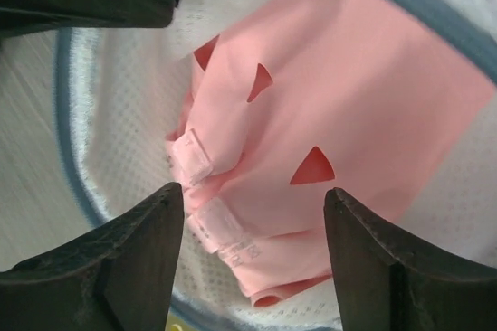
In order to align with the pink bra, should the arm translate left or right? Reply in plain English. I'm going with right.
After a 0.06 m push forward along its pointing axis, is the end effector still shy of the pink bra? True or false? false
